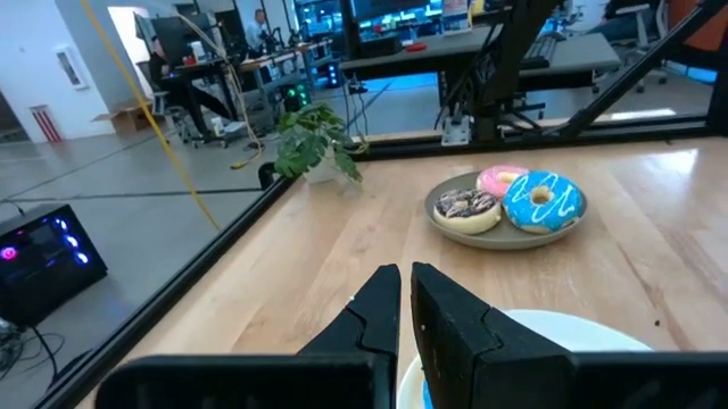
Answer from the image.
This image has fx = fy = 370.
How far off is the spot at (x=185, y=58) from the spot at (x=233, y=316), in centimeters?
441.3 cm.
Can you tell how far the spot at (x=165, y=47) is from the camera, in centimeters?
383.4 cm.
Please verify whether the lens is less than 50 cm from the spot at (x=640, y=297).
Yes.
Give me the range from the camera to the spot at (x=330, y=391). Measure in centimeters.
3.6 cm.
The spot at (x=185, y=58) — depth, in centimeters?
400.5 cm.
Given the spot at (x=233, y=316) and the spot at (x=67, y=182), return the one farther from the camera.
The spot at (x=67, y=182).
